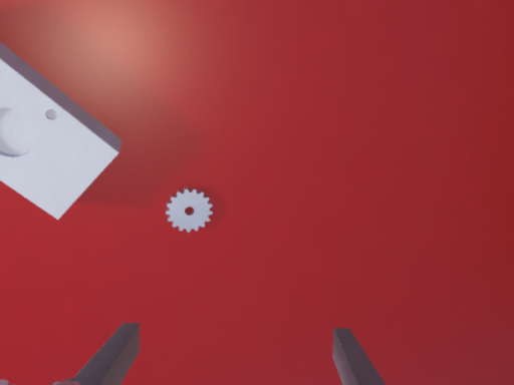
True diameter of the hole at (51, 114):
0.8 cm
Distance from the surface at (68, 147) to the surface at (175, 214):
11.0 cm
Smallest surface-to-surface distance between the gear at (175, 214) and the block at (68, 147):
6.3 cm
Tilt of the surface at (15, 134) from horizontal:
0 deg
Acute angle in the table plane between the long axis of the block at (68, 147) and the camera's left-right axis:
45 deg
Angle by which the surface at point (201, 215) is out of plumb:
90 deg
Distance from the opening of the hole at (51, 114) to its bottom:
0.3 cm
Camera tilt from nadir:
24 deg
